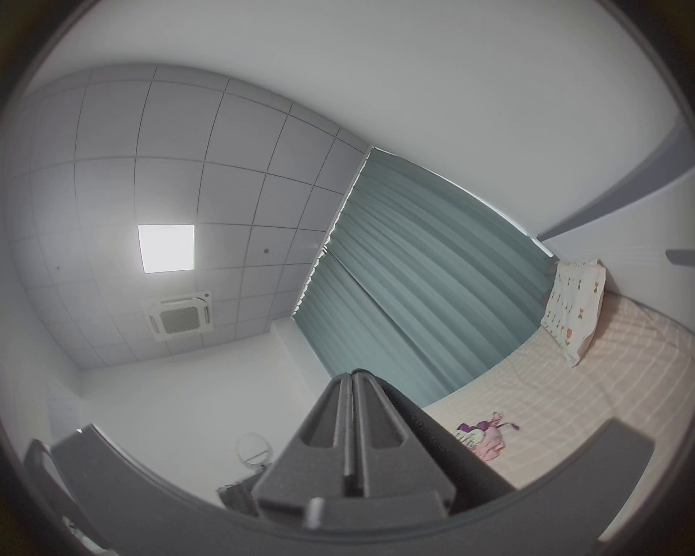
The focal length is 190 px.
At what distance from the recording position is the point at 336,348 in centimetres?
290.5

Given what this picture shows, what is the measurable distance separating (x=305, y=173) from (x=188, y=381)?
3520 mm

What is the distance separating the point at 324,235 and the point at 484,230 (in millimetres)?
2107

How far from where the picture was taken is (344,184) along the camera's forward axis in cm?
234.7

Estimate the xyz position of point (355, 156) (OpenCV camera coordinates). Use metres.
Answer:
(0.106, -1.528, 2.120)

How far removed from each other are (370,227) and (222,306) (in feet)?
7.768

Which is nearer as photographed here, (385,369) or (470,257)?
(470,257)

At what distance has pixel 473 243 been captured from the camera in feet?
5.040

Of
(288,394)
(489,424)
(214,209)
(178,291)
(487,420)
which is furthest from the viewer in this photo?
(288,394)

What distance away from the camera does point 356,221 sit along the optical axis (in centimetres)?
244.4

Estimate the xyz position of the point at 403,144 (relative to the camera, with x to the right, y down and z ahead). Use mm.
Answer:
(451, -1072, 1276)

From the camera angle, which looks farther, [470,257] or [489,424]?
[470,257]

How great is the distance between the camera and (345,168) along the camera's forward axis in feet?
7.139

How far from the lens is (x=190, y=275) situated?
1800 millimetres

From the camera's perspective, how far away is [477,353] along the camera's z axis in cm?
154.4

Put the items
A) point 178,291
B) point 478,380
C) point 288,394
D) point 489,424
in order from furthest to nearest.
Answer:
point 288,394
point 178,291
point 478,380
point 489,424

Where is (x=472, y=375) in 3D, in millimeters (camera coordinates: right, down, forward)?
(1291, 993, 1570)

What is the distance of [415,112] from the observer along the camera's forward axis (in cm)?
57.1

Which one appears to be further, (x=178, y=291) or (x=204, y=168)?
(x=178, y=291)

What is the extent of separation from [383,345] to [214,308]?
7.916 feet

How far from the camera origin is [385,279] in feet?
7.308

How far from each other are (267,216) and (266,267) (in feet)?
2.595

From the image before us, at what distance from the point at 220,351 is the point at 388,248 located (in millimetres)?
3267
